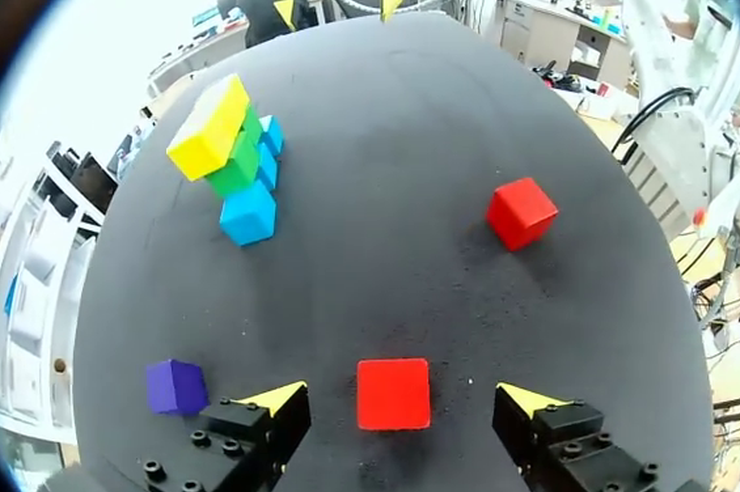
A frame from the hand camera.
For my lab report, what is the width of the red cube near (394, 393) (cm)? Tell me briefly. Somewhere near 3.0 centimetres.
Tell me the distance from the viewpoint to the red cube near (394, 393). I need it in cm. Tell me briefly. About 10.8 centimetres.
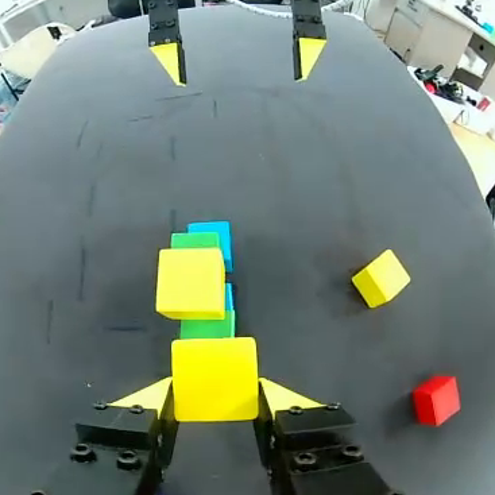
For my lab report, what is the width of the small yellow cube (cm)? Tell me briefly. Somewhere near 3.5 centimetres.
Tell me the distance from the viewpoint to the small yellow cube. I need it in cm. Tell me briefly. About 10.7 centimetres.
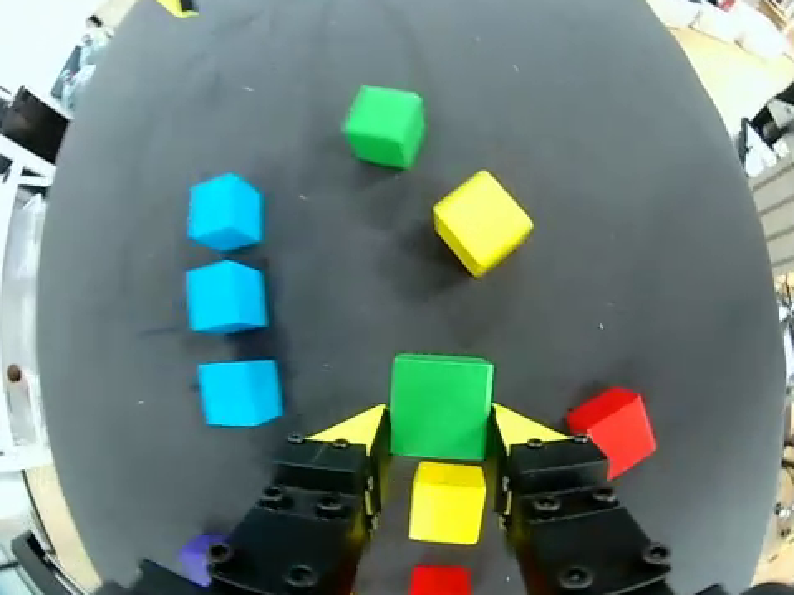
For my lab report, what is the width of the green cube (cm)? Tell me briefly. Somewhere near 3.2 centimetres.
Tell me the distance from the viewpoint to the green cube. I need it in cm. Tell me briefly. About 10.2 centimetres.
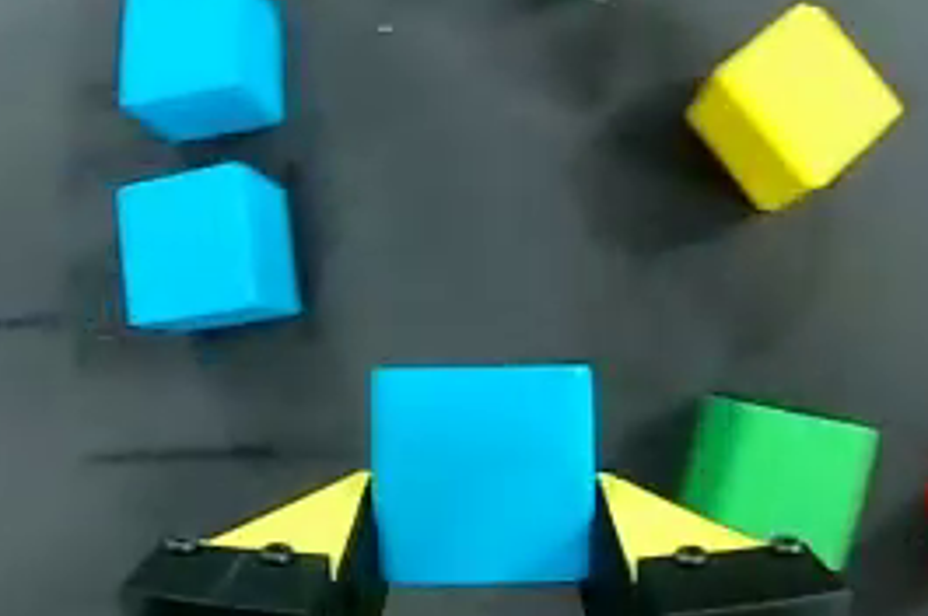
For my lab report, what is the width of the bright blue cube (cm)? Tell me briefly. Somewhere near 3.2 centimetres.
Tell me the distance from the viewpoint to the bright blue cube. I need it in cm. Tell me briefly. About 9.9 centimetres.
